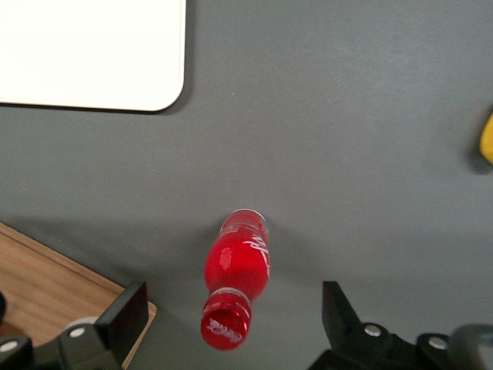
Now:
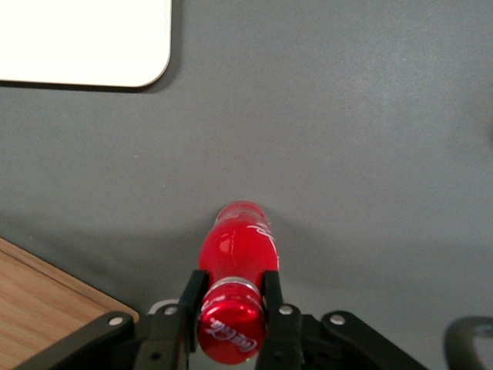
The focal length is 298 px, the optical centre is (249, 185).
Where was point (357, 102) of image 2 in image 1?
[347, 124]
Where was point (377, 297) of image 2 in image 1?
[362, 292]
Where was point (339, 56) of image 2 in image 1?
[331, 84]
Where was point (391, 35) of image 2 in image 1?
[377, 66]
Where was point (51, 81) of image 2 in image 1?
[78, 104]
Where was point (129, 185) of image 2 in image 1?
[147, 195]
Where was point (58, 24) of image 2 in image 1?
[84, 54]
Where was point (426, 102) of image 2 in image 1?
[407, 125]
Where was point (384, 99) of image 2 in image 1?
[371, 122]
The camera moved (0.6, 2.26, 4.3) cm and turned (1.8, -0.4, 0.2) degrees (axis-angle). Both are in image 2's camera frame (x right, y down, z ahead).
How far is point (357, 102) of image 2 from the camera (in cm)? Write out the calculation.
In image 1: (347, 124)
Lens distortion: small
With the camera's turn undone = (347, 124) rotated by (-1.8, 0.4, -0.2) degrees = (349, 133)
Shift in y = 133 − 102 = 31 px
Pixels from centre = 133 − 185 = -52 px
Depth = (focal length × move down − pixels from centre × move ahead) ÷ shift = (298 × 2.26 − (-52) × 4.3) ÷ 31 = (673.48 − (-223.6)) ÷ 31 = 897.08 ÷ 31 = 28.9 cm
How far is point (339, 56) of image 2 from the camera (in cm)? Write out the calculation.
In image 1: (331, 84)
Lens distortion: small
With the camera's turn undone = (331, 84) rotated by (-1.8, 0.4, -0.2) degrees = (332, 94)
Shift in y = 94 − 56 = 38 px
Pixels from centre = 94 − 185 = -91 px
Depth = (focal length × move down − pixels from centre × move ahead) ÷ shift = (298 × 2.26 − (-91) × 4.3) ÷ 38 = (673.48 − (-391.3)) ÷ 38 = 1064.78 ÷ 38 = 28.0 cm
